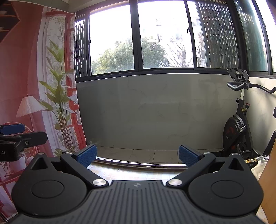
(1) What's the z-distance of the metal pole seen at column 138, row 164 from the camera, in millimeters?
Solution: roughly 620 mm
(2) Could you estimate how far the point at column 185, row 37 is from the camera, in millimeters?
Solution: roughly 1362 mm
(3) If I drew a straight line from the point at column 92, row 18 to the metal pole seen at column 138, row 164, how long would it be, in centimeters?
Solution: roughly 211.5 cm
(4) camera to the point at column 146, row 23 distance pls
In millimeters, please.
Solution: roughly 1428 mm
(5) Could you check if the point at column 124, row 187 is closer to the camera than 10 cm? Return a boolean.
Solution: true
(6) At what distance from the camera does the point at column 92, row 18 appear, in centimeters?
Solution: roughly 154.7 cm
